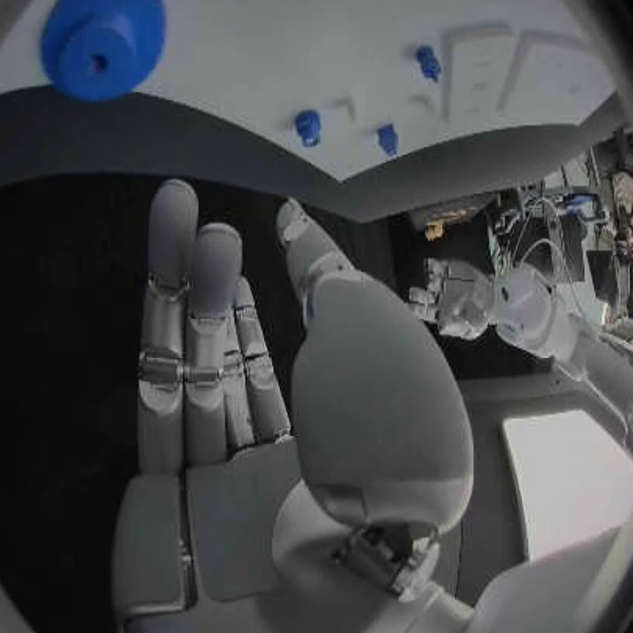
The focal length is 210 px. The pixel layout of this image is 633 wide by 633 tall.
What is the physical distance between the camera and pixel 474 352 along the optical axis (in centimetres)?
219.1

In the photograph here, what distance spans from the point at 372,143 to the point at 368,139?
1.1 centimetres

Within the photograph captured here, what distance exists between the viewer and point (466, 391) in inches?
84.60

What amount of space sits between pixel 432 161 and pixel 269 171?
0.878 feet

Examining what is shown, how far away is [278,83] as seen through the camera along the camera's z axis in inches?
4.36

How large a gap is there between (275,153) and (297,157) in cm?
3.1

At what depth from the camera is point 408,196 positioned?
47.9 centimetres

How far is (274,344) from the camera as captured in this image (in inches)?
26.61

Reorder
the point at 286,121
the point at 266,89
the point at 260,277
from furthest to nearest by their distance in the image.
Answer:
the point at 260,277
the point at 286,121
the point at 266,89

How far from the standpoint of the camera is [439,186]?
42.5 centimetres

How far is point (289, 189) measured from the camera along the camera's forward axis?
12.45 inches

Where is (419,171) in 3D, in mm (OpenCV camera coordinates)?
(194, -211, 333)

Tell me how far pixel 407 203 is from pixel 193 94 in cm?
58.1

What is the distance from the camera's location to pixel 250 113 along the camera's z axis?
5.15 inches

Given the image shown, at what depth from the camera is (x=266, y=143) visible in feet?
0.605

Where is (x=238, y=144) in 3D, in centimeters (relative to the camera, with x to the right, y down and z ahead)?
(-7.3, -13.5, 17.1)

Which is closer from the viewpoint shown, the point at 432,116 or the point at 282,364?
the point at 432,116

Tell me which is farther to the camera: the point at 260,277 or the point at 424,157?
the point at 260,277

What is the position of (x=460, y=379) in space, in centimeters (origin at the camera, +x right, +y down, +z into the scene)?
(184.7, 62.4, 233.9)

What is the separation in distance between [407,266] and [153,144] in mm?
2786

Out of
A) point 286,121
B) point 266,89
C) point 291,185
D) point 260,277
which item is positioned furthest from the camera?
point 260,277

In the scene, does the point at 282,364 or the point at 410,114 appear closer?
the point at 410,114

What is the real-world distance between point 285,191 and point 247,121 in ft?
0.602
